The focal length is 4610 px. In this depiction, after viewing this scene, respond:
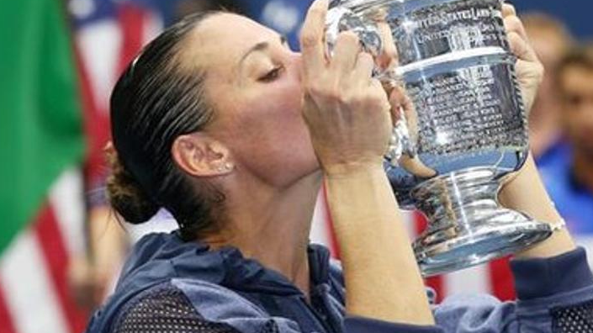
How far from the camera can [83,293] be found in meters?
11.4

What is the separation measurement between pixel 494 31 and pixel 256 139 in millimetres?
370

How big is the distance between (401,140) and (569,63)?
765 centimetres

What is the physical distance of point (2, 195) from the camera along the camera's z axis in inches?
433

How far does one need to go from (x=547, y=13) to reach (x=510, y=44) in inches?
483

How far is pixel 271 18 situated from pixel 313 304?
5.80 metres

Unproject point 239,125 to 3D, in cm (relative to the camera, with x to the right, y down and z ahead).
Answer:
(-7, -5, 549)

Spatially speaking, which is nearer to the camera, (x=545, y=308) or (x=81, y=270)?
(x=545, y=308)

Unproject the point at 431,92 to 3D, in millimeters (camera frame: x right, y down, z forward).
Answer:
(163, -89, 5553)

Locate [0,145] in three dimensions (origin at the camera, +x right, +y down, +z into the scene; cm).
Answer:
(-70, -5, 1094)

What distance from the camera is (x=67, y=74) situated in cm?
1133

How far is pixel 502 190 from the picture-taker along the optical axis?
19.6 ft

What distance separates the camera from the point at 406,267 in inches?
206

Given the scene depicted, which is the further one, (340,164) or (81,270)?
(81,270)

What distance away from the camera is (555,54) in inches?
538

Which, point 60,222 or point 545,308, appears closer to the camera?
point 545,308

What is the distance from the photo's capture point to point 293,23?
1116 cm

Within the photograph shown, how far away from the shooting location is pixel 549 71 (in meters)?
13.6

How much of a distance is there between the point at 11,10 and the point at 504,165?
5319 millimetres

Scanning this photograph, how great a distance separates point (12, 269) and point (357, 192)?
6347 mm

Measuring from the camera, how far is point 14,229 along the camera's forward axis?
11.1 metres
